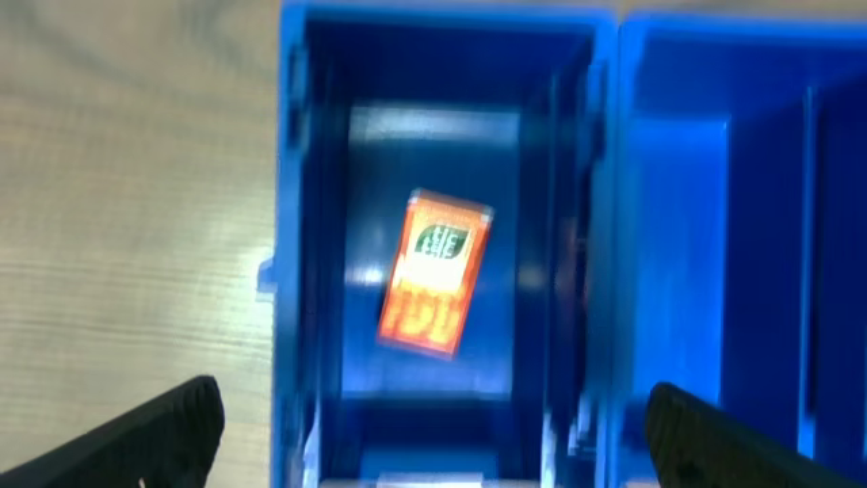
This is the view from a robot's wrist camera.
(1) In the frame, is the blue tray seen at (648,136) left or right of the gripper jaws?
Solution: right
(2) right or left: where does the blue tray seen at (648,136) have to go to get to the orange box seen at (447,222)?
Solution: left
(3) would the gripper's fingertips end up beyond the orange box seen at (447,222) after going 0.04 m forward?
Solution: nope
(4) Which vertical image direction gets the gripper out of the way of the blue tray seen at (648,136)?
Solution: down
